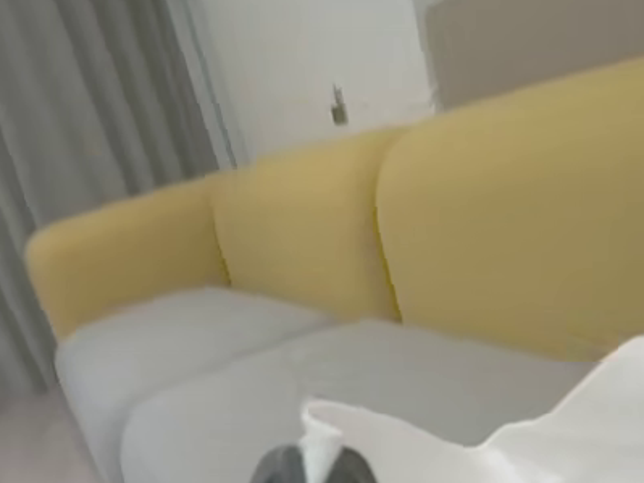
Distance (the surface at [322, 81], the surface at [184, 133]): 1.38m.
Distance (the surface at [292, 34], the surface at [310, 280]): 0.84m.
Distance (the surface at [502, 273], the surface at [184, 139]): 2.59m.
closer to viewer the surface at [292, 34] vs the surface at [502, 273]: The surface at [502, 273].
